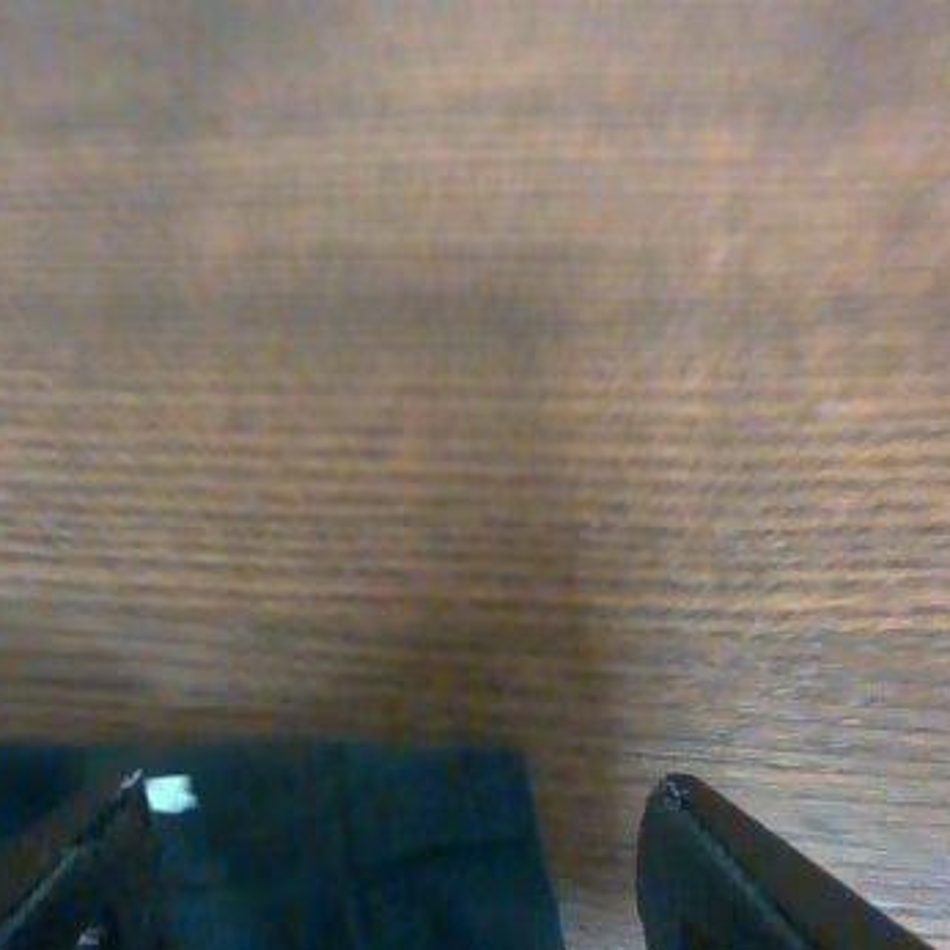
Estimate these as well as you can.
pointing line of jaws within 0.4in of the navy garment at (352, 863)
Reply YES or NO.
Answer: NO
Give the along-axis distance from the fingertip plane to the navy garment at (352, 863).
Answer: 0.012m
